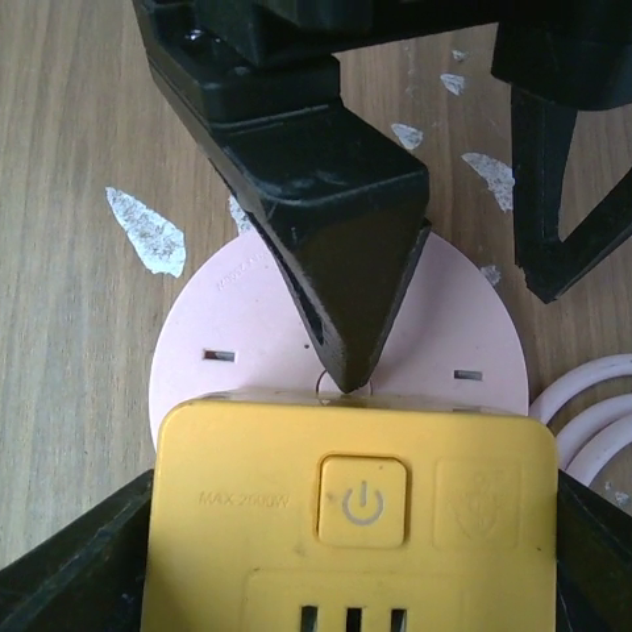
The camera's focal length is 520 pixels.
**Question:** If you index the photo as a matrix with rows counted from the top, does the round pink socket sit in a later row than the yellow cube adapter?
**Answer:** No.

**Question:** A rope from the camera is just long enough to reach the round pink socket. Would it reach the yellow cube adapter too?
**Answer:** Yes.

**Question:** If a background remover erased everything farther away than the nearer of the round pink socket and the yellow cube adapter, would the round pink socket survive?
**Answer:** No.

